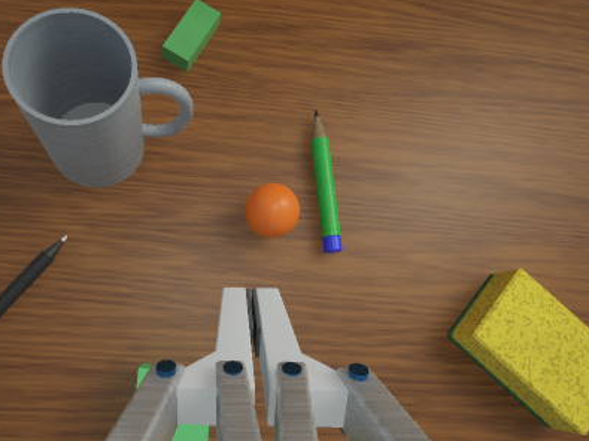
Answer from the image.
Depth check: which is nearer the camera, the sponge at <537, 350> or the marker at <20, 285>? The marker.
How far away from the viewer does the block at <191, 35> sit? Approximately 15.1 inches.
Which of the mug at <84, 84> or the surface at <536, 163> is the shorter distance from the camera? The mug at <84, 84>.
What is the depth value of the ball at <272, 210>? Approximately 13.4 inches.
